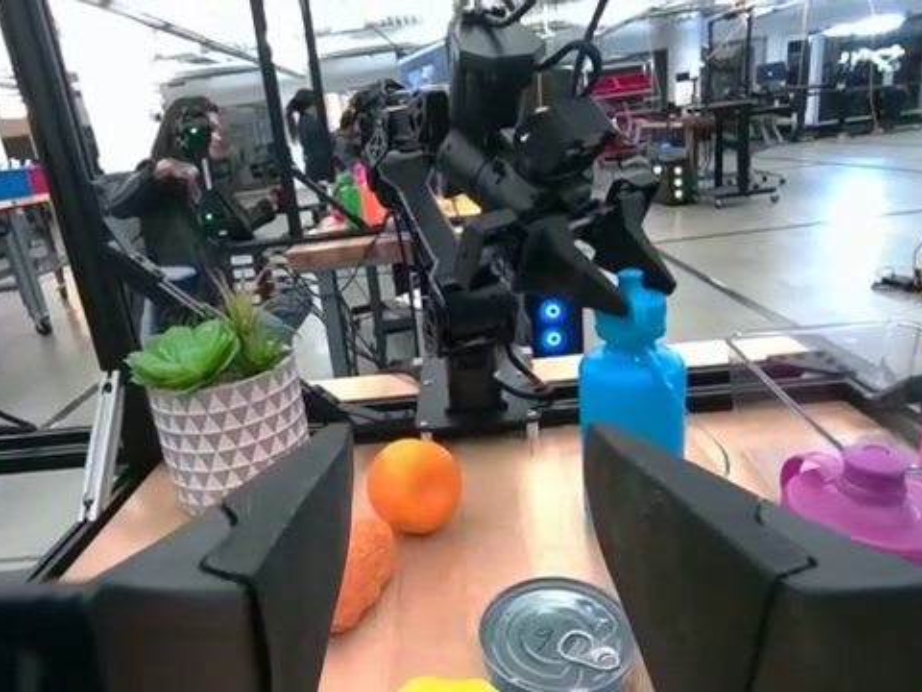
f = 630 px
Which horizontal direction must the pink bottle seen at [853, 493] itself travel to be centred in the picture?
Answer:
left
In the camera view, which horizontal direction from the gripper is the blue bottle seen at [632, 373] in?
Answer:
right
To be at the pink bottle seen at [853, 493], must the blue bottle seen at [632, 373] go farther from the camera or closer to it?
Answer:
closer
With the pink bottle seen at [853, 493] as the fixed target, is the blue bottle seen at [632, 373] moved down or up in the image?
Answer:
down
